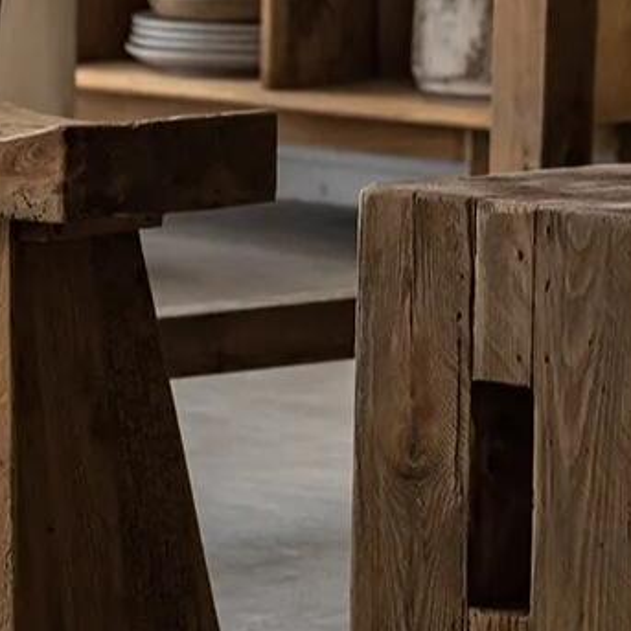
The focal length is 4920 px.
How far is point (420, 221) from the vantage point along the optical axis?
3215 mm

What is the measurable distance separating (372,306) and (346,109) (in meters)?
3.30

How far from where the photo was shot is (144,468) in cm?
365

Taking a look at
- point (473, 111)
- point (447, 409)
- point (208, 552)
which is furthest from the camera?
point (473, 111)

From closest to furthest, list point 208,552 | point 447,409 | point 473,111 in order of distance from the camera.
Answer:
point 447,409, point 208,552, point 473,111

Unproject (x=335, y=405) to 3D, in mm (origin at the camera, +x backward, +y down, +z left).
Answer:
(-5287, 97, -22)

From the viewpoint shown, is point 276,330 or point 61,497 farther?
point 276,330

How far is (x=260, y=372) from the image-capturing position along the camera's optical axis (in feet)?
18.3

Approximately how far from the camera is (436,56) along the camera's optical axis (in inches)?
259

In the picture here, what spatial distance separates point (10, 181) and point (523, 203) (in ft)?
1.47

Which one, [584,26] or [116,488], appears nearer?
[116,488]

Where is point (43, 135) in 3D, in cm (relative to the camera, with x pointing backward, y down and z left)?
(-342, -13, 19)

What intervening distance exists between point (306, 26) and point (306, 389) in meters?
1.38

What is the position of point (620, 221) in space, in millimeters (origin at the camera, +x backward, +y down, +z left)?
(-3086, -59, -192)

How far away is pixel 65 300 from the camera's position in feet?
11.8

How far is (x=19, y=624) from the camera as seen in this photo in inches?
139

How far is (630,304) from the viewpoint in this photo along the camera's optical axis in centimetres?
308

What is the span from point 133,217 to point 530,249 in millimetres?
488

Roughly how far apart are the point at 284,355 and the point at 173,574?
3.52 feet

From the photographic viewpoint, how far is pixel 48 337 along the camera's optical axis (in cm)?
357

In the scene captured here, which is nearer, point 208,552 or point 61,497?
point 61,497

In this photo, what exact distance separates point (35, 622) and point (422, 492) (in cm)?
43

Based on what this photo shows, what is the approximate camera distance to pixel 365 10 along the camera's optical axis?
687 cm
